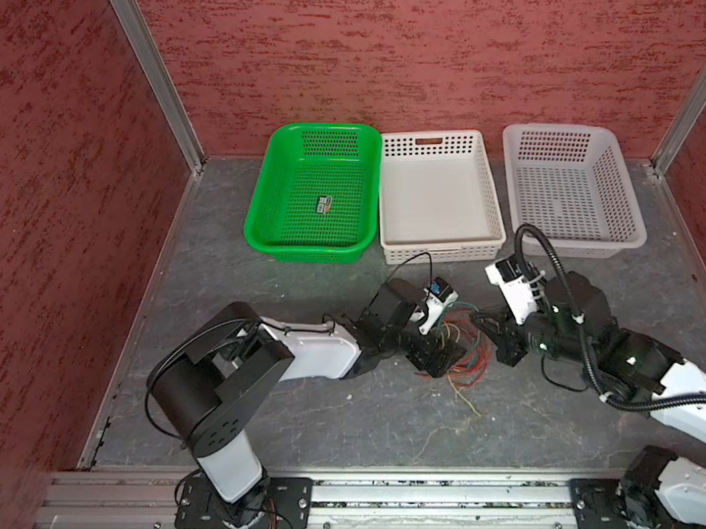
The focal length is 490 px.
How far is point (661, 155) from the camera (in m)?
1.251
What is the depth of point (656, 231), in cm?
111.7
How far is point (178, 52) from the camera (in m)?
1.051
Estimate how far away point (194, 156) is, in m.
1.249
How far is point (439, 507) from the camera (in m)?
0.763
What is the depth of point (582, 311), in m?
0.565
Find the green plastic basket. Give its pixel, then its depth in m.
(315, 198), 1.164 m
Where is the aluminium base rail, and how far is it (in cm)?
(345, 506), 76.3 cm
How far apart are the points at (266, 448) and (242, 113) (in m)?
0.747
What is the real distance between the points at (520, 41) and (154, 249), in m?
0.924
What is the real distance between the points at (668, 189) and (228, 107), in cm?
112.8
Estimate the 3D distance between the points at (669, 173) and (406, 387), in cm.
90.2
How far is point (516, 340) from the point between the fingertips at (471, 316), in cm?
10.3
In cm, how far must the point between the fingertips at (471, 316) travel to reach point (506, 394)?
20.7
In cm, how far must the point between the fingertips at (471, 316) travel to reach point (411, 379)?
20.8
